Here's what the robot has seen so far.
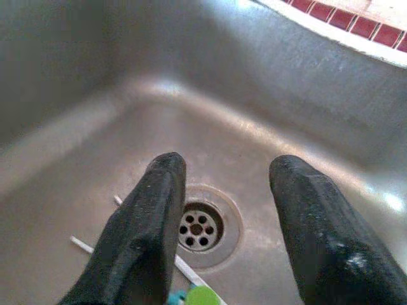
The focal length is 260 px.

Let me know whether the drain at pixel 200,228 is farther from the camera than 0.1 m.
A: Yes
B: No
A
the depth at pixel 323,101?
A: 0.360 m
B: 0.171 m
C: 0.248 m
C
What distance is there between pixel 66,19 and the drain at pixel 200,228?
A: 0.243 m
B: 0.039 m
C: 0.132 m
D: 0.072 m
A
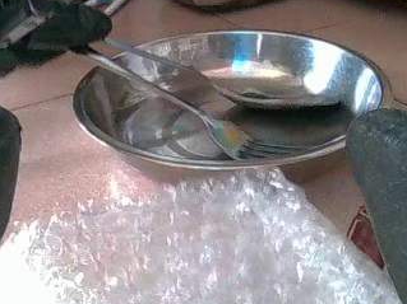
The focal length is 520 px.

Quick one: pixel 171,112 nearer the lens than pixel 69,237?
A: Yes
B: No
B
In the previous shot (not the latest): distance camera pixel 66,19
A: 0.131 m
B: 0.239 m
B
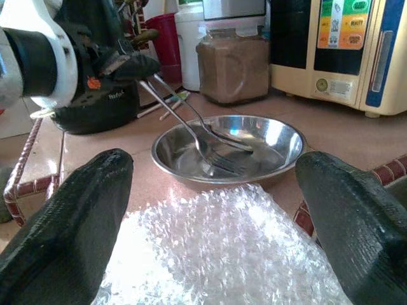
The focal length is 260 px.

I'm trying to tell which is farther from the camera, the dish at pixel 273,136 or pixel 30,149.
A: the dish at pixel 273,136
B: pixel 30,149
B
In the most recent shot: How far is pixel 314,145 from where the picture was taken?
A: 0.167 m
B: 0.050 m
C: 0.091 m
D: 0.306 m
D
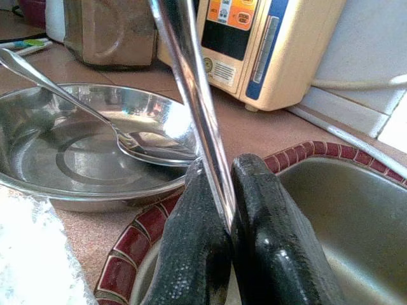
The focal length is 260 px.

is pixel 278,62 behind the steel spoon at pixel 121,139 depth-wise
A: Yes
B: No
A
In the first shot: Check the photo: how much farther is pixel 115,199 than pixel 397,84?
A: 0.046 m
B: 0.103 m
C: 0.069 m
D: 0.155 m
A
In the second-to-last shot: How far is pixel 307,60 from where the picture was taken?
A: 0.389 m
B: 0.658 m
A
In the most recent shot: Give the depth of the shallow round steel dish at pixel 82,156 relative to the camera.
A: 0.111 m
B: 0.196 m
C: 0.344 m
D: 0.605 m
B
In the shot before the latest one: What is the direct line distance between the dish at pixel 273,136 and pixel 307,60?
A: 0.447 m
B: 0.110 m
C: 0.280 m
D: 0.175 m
D
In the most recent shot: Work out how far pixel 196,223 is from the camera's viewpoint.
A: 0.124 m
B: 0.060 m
B
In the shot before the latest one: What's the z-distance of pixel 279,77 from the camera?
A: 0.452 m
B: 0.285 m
A
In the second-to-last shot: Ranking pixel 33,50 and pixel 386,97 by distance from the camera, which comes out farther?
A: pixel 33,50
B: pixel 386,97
B
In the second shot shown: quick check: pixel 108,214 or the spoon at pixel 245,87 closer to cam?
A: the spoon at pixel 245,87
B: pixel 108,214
B
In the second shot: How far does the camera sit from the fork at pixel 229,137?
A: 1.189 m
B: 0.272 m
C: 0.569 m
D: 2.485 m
B
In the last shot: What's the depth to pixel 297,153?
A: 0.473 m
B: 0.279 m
B
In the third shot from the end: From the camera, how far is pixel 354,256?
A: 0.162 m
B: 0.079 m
A
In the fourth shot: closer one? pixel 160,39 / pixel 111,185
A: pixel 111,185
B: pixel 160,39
A
